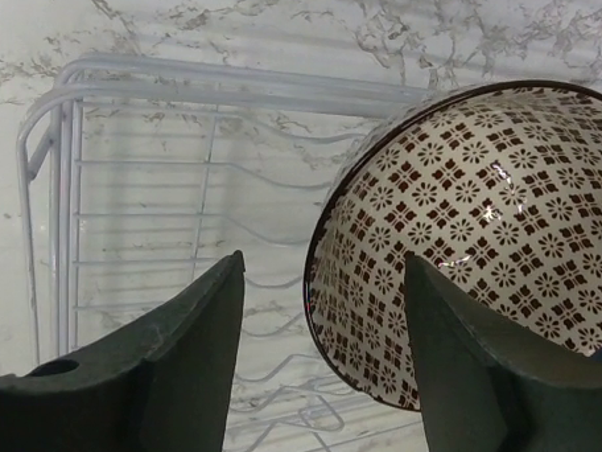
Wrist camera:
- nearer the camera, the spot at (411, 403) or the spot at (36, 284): The spot at (411, 403)
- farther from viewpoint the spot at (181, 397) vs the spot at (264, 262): The spot at (264, 262)
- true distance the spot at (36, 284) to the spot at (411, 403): 22.5 cm
